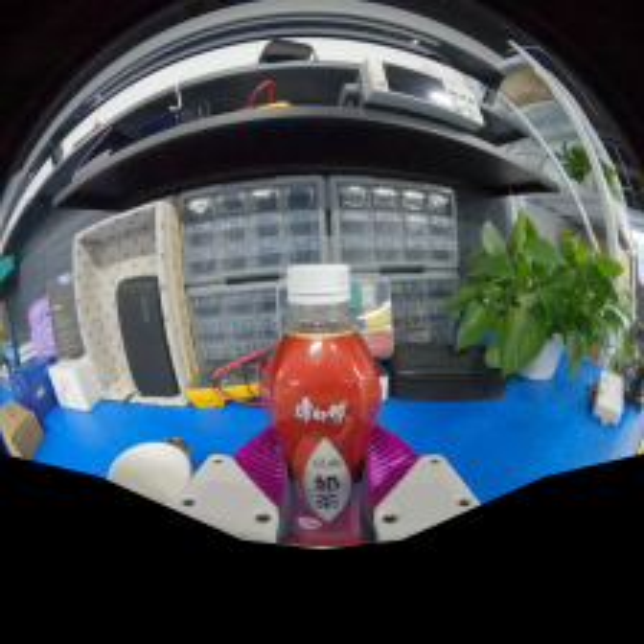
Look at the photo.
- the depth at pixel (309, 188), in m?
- 0.409m
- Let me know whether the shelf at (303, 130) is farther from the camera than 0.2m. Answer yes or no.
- yes
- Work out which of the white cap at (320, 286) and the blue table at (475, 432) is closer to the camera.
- the white cap
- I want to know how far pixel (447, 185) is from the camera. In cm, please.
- 57.0cm
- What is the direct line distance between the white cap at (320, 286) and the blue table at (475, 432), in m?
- 0.320m
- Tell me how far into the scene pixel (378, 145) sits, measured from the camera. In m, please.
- 0.363m
